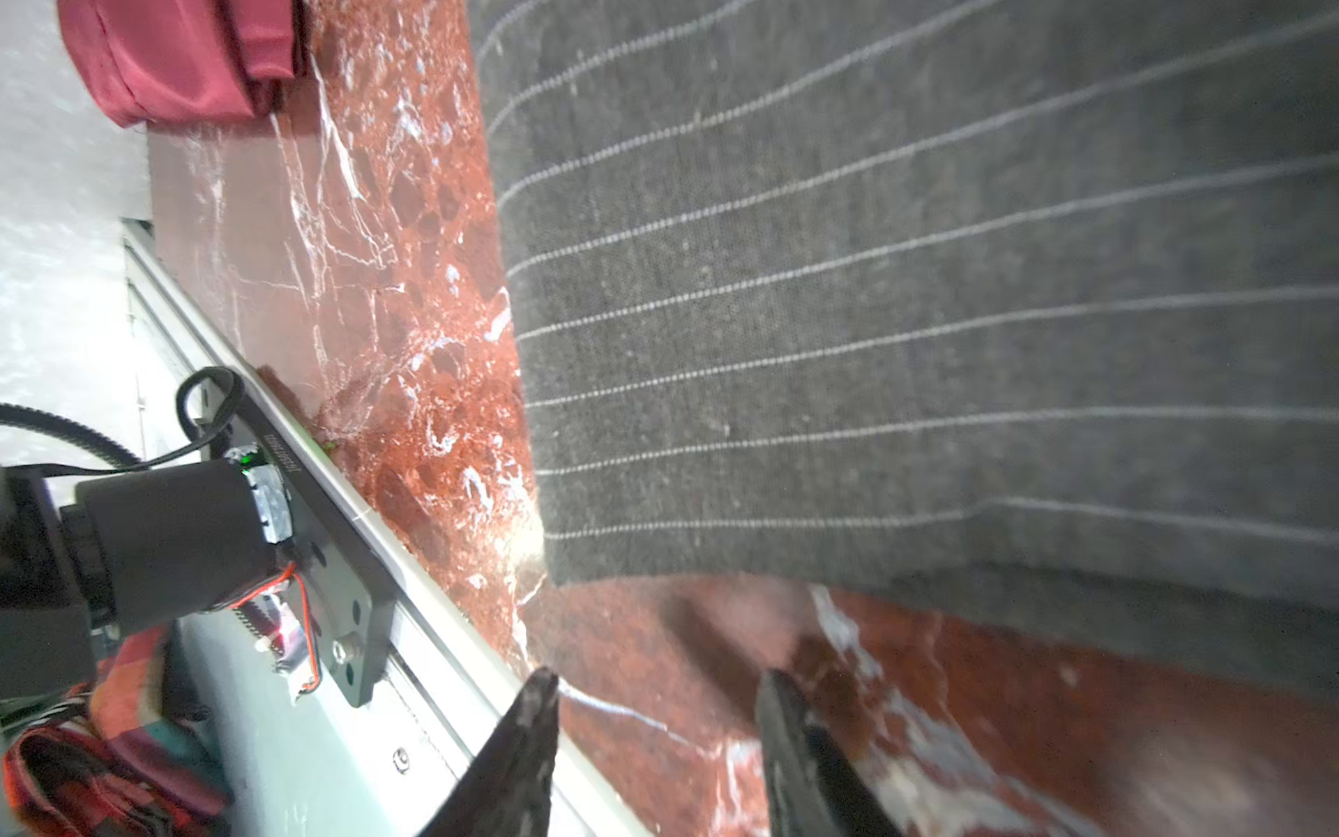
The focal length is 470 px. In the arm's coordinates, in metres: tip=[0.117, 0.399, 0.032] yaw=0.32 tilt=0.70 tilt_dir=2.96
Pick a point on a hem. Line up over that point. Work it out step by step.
Hem: pixel (904, 566)
Where the gripper would land: (696, 641)
Error right in the picture ≈ 0.041 m
Error up in the picture ≈ 0.029 m
Picture right, in the arm's axes = (cos(yaw), sin(yaw)) = (cos(0.32), sin(0.32)) = (0.949, 0.315)
Picture up, in the arm's axes = (-sin(yaw), cos(yaw)) = (-0.315, 0.949)
Move = error right × picture right + error up × picture up = 0.041 × (0.949, 0.315) + 0.029 × (-0.315, 0.949) = (0.030, 0.040) m
Target = tip + move = (0.117, 0.399) + (0.030, 0.040) = (0.147, 0.439) m
Distance to move = √(0.030² + 0.040²) = 0.050 m
Lined up already (within 0.02 m)? 0.050 ≥ 0.02, so no
